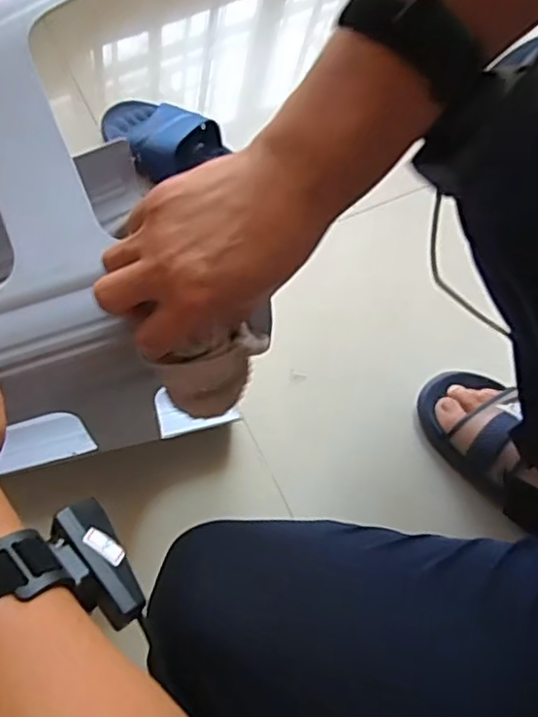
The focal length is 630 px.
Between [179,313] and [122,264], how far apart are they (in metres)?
0.05

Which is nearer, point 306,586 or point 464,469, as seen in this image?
point 306,586

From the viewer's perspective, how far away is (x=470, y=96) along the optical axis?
35.0 centimetres

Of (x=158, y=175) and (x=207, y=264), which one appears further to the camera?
(x=158, y=175)

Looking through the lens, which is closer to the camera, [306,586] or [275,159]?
[275,159]

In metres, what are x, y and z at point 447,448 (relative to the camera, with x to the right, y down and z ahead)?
(0.208, 0.114, 0.821)

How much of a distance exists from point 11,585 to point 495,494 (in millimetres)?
654

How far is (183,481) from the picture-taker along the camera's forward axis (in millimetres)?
754

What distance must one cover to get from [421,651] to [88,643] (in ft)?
0.74

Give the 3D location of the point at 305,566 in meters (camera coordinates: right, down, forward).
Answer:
(0.021, 0.140, 0.426)

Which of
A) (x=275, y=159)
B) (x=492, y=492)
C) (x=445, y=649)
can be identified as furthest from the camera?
(x=492, y=492)

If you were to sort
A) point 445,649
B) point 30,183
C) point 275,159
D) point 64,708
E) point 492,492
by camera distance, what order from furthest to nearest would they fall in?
point 492,492
point 30,183
point 445,649
point 275,159
point 64,708

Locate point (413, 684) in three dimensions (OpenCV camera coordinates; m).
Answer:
(0.083, 0.197, 0.391)

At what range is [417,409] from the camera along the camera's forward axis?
83.0 centimetres

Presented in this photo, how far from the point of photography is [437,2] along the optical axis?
1.007 feet

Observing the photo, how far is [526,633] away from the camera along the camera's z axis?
1.350ft

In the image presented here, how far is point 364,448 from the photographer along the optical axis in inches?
32.11

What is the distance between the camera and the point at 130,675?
26.2 centimetres

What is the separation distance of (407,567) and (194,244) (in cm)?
25.2

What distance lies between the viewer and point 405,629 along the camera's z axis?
0.41 m

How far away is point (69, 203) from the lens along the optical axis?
0.47 meters

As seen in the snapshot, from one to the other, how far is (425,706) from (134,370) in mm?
285

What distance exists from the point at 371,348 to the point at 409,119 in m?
0.51
